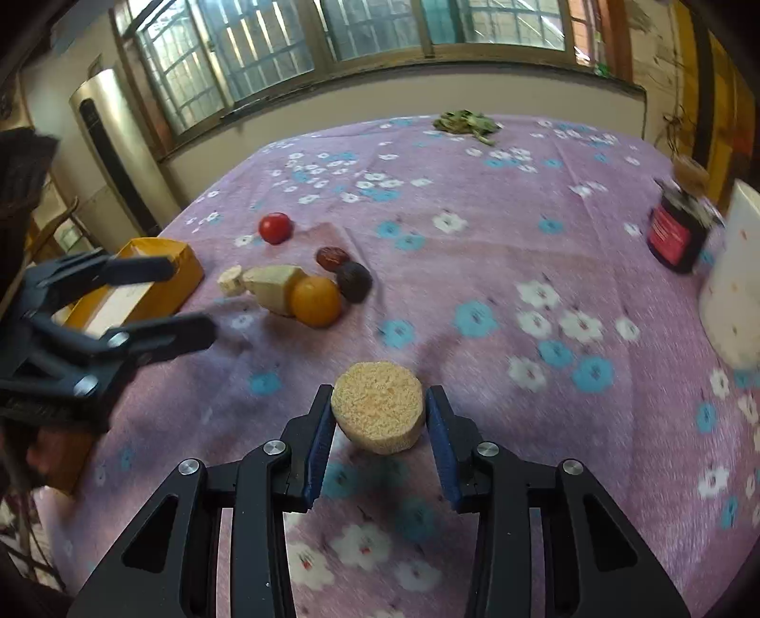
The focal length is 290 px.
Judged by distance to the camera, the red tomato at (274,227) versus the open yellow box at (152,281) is farther.
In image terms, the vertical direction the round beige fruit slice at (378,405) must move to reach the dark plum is up.
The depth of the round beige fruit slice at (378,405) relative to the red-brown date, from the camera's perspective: closer.
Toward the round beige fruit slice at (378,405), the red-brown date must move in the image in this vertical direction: down.
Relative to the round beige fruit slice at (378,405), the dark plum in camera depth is farther.
